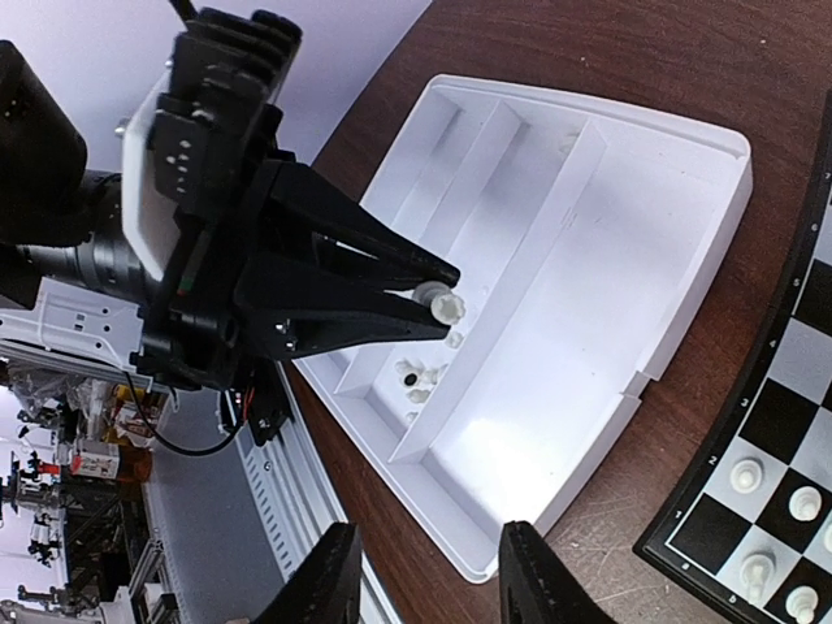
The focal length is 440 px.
How far in front of the tool tip does the board located at (709, 527) sit along the approach axis, ignoring sideways offset in inches? Roughly is fine. Roughly 2 inches ahead of the tips.
Quick sanity check: is the white tray located at (585, 213) closer than 5 inches to the end effector tips? (yes/no) No.
If I want the fingers aimed exactly at the board located at (709, 527), how do I shift them without going forward in inches? Roughly is fine. It needs 5 inches right and 3 inches down.
